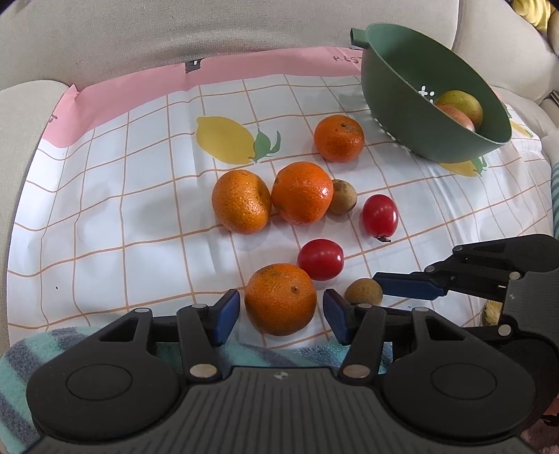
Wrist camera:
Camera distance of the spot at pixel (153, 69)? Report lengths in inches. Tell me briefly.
About 10.7 in.

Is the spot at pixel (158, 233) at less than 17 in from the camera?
yes

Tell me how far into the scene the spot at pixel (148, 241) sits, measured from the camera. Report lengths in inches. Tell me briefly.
7.1 in from the camera.

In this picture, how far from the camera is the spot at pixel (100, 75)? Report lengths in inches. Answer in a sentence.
The camera is 10.6 in from the spot at pixel (100, 75).

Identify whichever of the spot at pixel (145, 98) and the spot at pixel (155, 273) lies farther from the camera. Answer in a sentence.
The spot at pixel (145, 98) is the more distant one.

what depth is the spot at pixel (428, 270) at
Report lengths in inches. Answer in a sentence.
Its depth is about 6.0 in.

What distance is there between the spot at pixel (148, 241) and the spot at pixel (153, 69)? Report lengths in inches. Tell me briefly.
Roughly 10.2 in.

